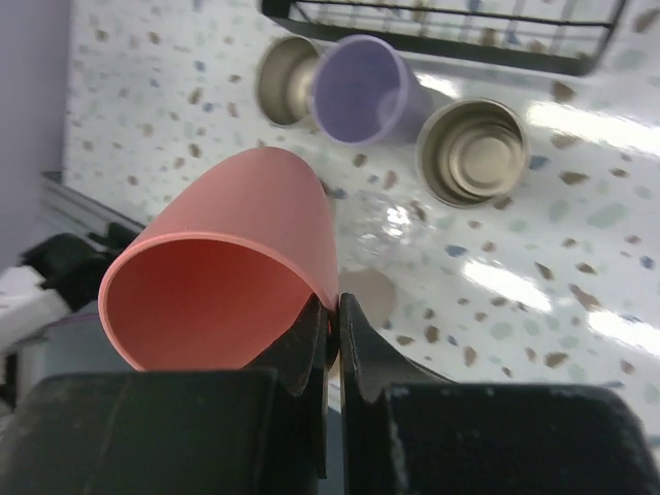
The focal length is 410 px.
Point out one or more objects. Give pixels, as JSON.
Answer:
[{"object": "clear cup", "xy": [387, 222]}]

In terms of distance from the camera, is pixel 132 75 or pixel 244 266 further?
pixel 132 75

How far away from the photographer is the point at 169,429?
31 millimetres

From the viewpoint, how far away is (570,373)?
351 millimetres

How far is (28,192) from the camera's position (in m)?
0.681

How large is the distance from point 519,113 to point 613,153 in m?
0.079

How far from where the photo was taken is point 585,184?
327 millimetres

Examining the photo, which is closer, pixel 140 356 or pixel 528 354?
pixel 140 356

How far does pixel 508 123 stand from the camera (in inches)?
12.80

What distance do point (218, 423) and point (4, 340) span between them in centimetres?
53.2

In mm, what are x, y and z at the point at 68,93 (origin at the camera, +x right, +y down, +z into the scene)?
(-449, -267, 668)

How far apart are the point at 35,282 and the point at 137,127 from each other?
250 mm

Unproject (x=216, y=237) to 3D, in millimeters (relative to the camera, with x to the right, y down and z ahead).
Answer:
(-33, -4, 110)

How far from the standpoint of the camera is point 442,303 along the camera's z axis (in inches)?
15.65

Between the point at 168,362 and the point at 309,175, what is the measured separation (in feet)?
0.329

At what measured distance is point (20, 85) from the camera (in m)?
0.611

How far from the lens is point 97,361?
702mm

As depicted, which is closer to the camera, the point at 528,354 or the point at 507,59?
the point at 507,59
